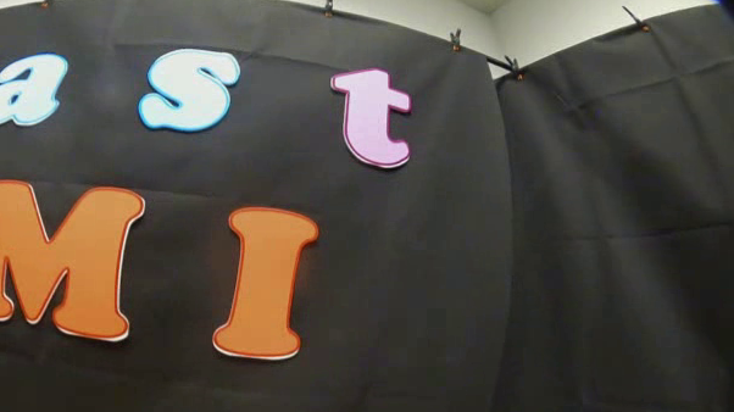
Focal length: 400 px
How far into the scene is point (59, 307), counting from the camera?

0.507 m

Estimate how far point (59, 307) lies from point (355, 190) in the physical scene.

0.621 m

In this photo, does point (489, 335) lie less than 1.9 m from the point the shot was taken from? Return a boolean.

True

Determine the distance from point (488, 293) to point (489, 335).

0.110 m

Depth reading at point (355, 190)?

0.789 m

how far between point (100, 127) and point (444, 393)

0.944 m

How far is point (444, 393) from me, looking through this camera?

0.753 m

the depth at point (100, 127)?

0.622 m

